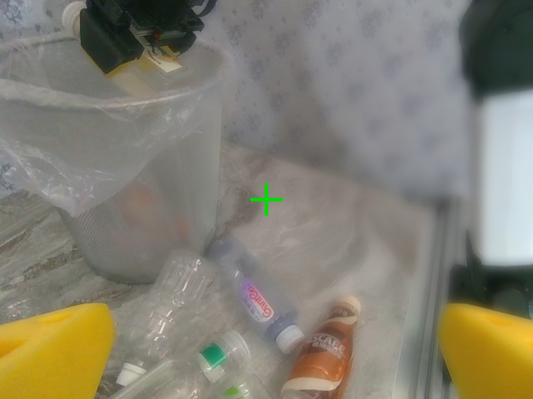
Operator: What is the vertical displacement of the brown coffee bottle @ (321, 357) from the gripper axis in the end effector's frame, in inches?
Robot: Down by 8.9 in.
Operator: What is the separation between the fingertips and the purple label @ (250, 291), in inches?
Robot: 12.7 in.
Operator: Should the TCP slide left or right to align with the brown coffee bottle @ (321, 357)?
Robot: Right.
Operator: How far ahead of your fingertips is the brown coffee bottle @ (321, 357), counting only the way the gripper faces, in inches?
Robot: 6.6 in.
